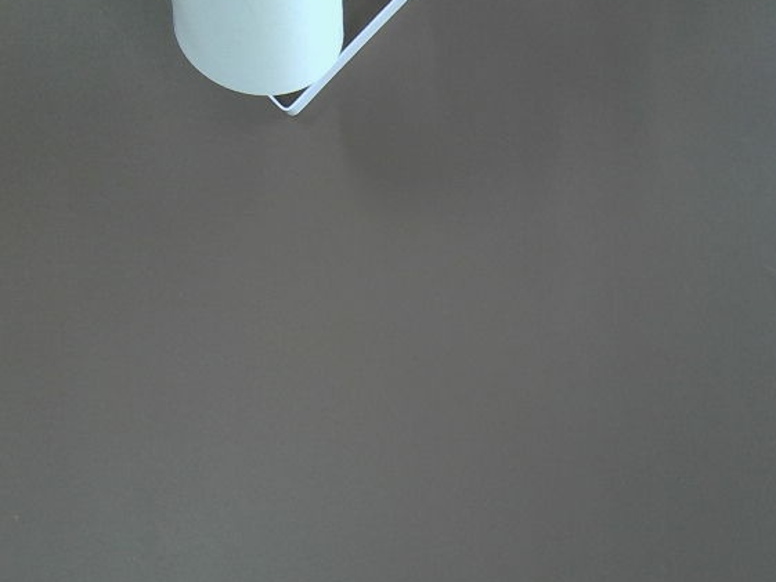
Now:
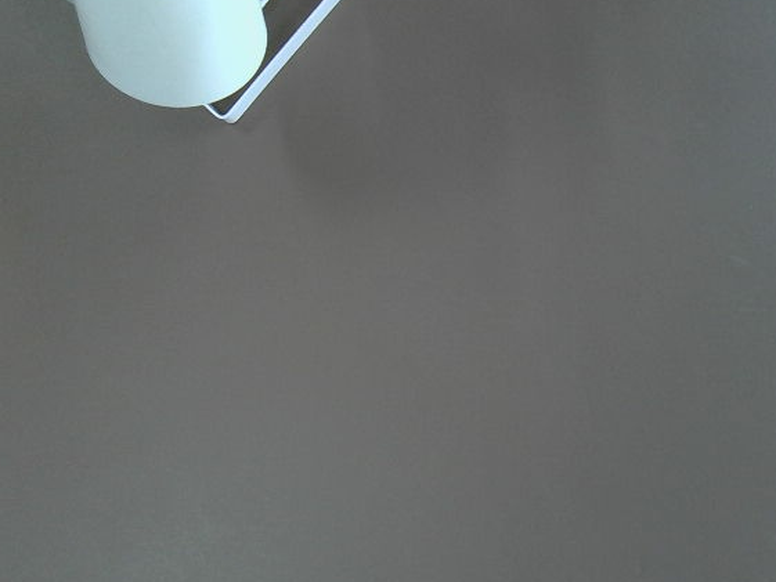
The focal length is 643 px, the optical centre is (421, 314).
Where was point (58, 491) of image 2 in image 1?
[82, 492]
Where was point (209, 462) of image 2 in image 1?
[222, 466]
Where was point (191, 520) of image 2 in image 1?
[203, 520]
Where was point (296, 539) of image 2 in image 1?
[299, 538]
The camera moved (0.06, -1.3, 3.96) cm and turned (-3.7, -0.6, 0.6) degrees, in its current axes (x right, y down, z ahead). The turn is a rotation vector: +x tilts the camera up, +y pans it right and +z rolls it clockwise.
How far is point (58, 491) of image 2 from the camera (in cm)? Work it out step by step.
Same point in image 1: (82, 492)
Lens distortion: small
Corrected for the turn = (82, 492) rotated by (3.7, 0.6, -0.6) degrees = (97, 451)
Shift in y = 451 - 491 = -40 px
Pixels from centre = 451 - 314 = 137 px
Depth = (focal length * move down - pixels from centre * move ahead) / shift = (643 * (-1.3) - 137 * 3.96) / (-40) = (-835.9 - 542.52) / (-40) = -1378.42 / (-40) = 34.5 cm
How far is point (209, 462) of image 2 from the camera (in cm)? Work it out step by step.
Same point in image 1: (222, 466)
Lens distortion: small
Corrected for the turn = (222, 466) rotated by (3.7, 0.6, -0.6) degrees = (233, 424)
Shift in y = 424 - 462 = -38 px
Pixels from centre = 424 - 314 = 110 px
Depth = (focal length * move down - pixels from centre * move ahead) / shift = (643 * (-1.3) - 110 * 3.96) / (-38) = (-835.9 - 435.6) / (-38) = -1271.5 / (-38) = 33.5 cm
